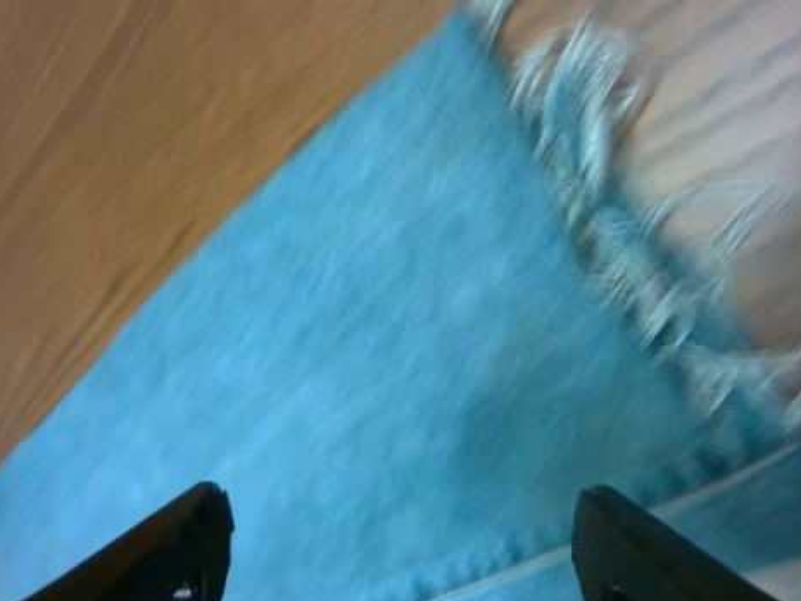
After going 7 centimeters forward, am I still short of the denim near (377, 365)?

yep

What lateral correction lines the TCP up with the denim near (377, 365)? No need to be exact.

1 centimeter left

